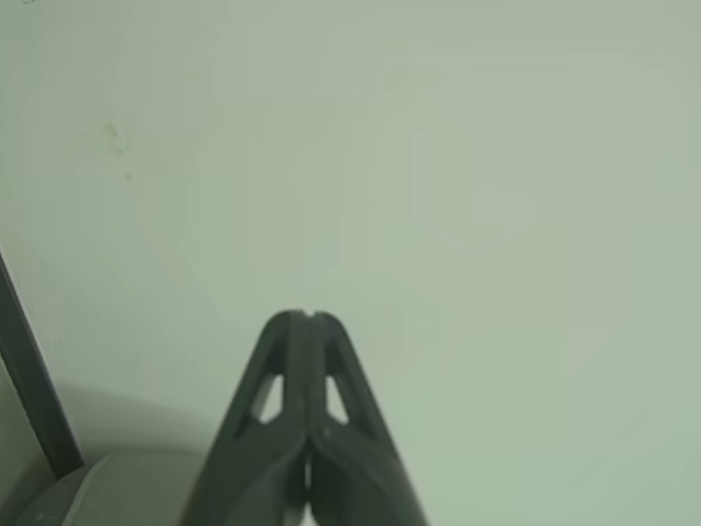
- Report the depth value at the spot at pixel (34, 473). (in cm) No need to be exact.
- About 84cm
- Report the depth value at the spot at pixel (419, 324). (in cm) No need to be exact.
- About 70cm
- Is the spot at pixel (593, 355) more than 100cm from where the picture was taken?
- No
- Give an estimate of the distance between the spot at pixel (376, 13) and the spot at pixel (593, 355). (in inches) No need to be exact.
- About 16in
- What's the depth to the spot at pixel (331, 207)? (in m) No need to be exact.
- About 0.65m
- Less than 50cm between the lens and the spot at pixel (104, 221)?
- No
